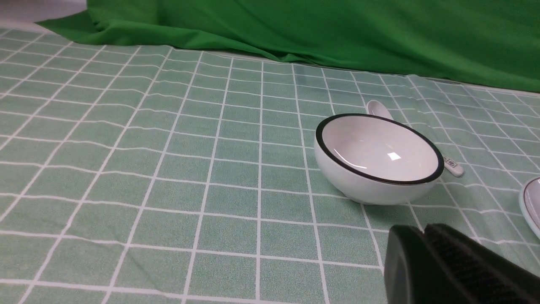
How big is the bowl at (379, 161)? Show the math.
True size ≈ 10.8 cm
Edges: (314, 150), (442, 171)
Size in the image = sqrt((442 - 314)^2 + (171 - 150)^2) = 130 px
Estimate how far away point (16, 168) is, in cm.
32.7
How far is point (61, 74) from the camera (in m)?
0.476
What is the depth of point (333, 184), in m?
0.334
